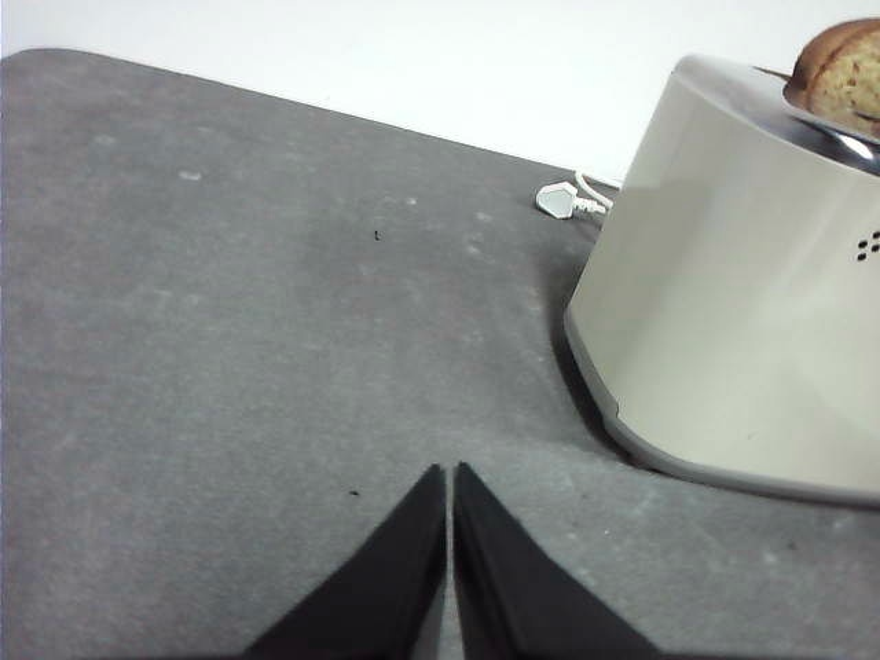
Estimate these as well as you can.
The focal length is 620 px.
### Compared with the jaws, is the bread at 842,70 on the left or the right?
1. left
2. right
2

### How far must the end effector move forward until its tips are level with the bread at 842,70?
1. 56 millimeters
2. 226 millimeters
3. 112 millimeters
2

### gripper pushed 200 millimeters where it points... still short of the toaster at 741,288?
1. Yes
2. No
2

### Does reaching the toaster at 741,288 mean moving the hand left or right?
1. right
2. left
1

### Would you say the end effector should go up or down, in its camera view, to point directly at the bread at 842,70?
1. up
2. down
1

